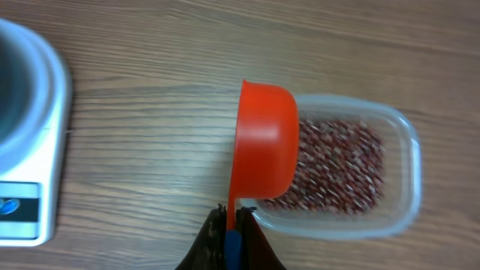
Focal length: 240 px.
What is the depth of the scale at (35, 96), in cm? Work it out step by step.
Actual size ≈ 21.1 cm
Edges: (35, 33), (35, 245)
Apparent size = 245 - 33 = 212 px
Distance from the camera = focal length · actual size / apparent size = 240 · 21.1 / 212 = 23.9 cm
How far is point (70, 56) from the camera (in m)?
0.272
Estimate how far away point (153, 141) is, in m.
0.268
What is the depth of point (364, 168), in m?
0.241
